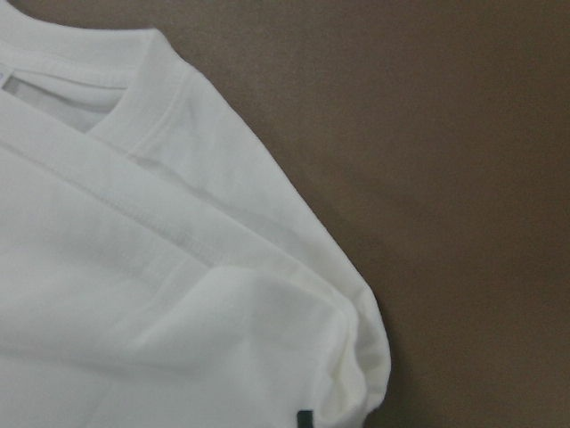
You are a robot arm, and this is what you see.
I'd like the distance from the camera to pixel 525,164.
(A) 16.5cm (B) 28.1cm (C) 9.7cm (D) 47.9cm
(A)
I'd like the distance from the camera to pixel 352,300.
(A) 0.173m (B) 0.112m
(A)
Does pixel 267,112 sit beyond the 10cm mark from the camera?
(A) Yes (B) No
(A)
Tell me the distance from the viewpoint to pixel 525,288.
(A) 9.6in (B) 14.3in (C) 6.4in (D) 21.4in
(C)
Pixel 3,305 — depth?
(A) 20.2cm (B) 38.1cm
(A)
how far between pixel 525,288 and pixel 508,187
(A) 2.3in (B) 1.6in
(B)
